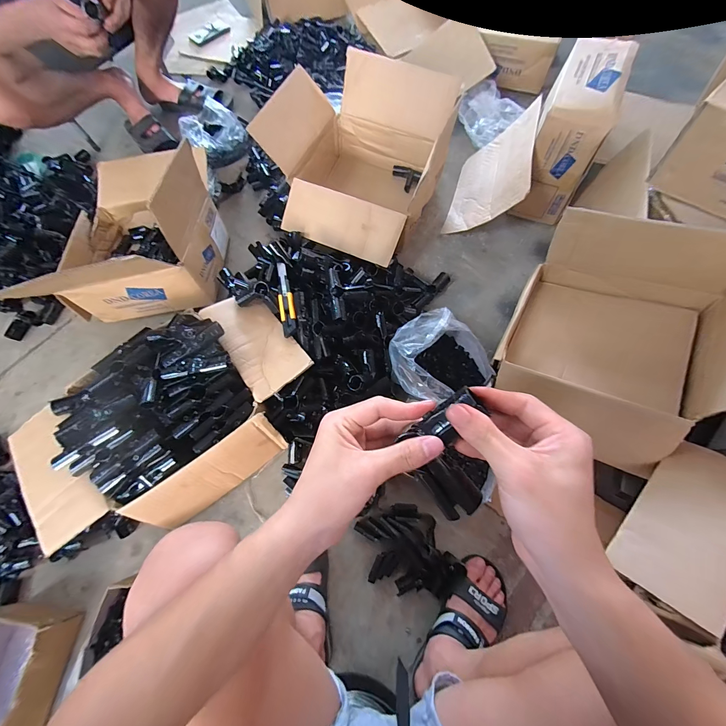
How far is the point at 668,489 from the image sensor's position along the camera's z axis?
1.718 feet

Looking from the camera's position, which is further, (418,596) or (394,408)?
(418,596)

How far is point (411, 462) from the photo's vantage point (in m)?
0.25

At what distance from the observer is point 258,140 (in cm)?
81.4

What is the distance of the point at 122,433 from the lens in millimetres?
584

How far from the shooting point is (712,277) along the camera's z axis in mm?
619

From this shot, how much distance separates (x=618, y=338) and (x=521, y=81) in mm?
1036

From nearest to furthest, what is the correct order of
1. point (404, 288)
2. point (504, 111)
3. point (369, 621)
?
point (369, 621) → point (404, 288) → point (504, 111)

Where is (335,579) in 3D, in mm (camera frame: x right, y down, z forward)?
(-55, 435, 654)

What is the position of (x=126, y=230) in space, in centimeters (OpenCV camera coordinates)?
(-64.8, -36.3, 88.8)

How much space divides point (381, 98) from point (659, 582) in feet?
3.96

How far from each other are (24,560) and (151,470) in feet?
1.27

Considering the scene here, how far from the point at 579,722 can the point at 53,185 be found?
1494 millimetres

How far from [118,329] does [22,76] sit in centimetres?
65.0

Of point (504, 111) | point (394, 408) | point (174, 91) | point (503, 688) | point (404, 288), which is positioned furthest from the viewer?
point (174, 91)

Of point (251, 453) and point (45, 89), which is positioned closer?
point (251, 453)

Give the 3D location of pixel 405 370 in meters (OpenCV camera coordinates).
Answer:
(0.088, 0.017, 0.679)

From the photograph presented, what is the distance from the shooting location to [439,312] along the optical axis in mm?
720

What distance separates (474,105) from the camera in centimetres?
110.1

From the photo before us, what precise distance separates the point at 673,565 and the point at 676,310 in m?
0.51

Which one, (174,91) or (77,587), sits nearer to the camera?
(77,587)

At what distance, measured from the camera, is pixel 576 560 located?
20.3cm

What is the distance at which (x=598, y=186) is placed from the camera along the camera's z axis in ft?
2.74
